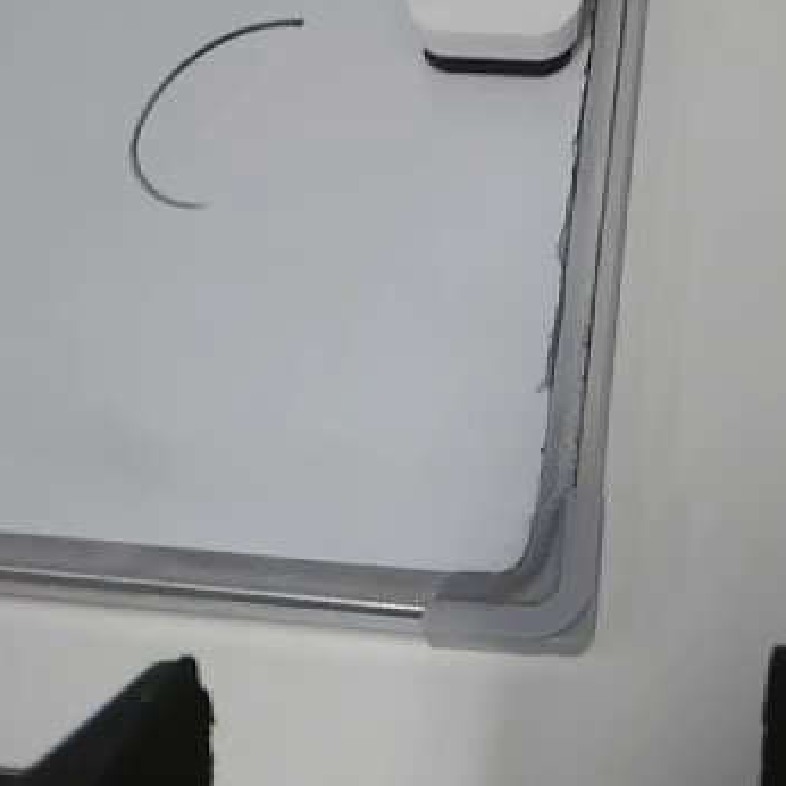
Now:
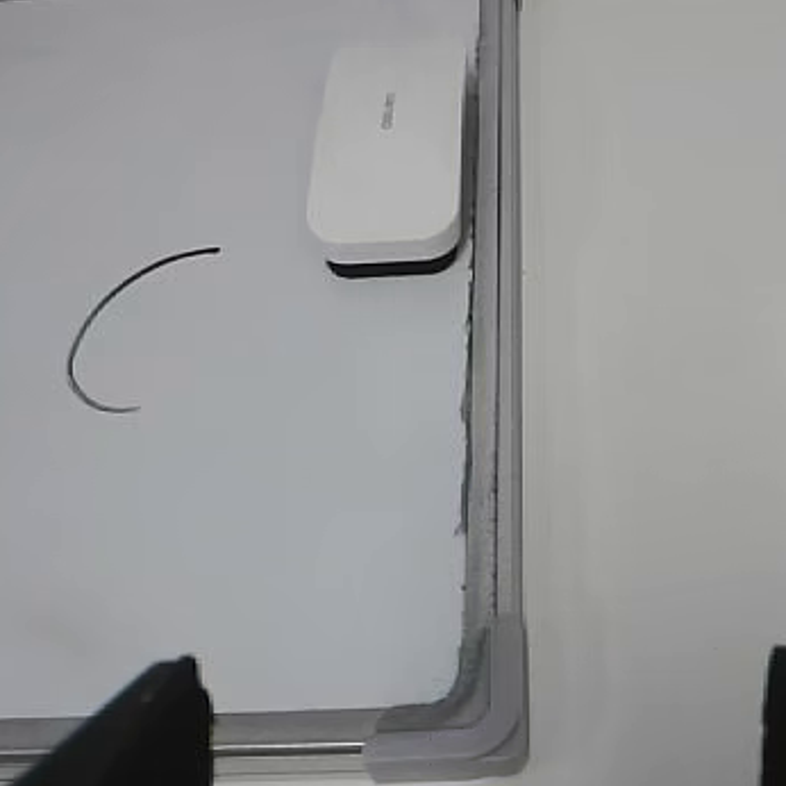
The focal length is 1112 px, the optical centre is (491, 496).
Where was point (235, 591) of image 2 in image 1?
[297, 426]
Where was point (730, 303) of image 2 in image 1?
out of view
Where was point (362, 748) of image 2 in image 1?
[421, 613]
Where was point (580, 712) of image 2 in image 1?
[654, 598]
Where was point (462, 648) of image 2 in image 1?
[535, 518]
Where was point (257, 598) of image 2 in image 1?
[321, 436]
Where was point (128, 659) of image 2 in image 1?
[182, 487]
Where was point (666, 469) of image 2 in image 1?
[780, 338]
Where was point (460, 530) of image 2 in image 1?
[544, 385]
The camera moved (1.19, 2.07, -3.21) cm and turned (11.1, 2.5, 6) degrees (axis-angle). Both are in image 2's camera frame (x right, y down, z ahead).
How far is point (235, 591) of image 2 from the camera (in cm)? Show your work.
In image 1: (297, 426)
Lens distortion: small
With the camera's turn undone = (297, 426) rotated by (-11.1, -2.5, -6) degrees = (250, 666)
Shift in y = 666 - 591 = 75 px
Pixels from centre = 666 - 496 = 170 px
Depth = (focal length · move down - pixels from centre · move ahead) / shift = (1112 · 2.07 - 170 · (-3.21)) / 75 = (2301.84 - (-545.7)) / 75 = 2847.54 / 75 = 38.0 cm
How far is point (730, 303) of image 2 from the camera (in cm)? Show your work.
In image 1: out of view, so can't triangulate
Depth ≈ 44.2 cm
